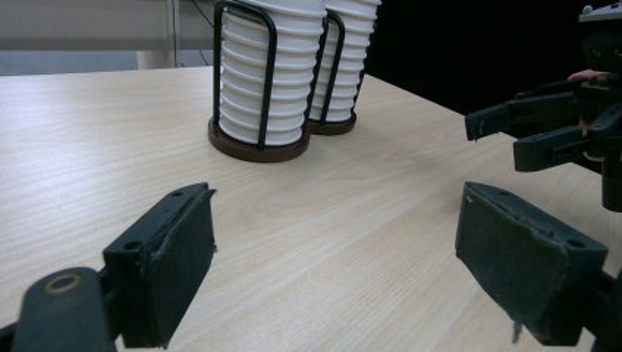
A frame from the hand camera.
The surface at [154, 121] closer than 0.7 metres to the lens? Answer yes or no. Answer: Yes
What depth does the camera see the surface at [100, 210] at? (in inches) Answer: 8
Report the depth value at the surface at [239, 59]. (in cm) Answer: 26
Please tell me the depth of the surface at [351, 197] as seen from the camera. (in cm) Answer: 28
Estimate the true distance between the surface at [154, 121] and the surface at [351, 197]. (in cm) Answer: 22
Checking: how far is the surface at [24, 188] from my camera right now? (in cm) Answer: 22
